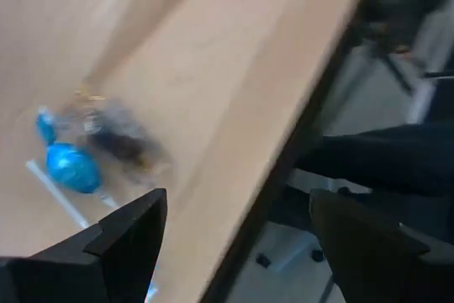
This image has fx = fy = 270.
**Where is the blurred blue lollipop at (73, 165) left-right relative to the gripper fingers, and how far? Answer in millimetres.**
76 mm left

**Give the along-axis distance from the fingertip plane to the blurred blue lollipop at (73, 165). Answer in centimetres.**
1.9 cm

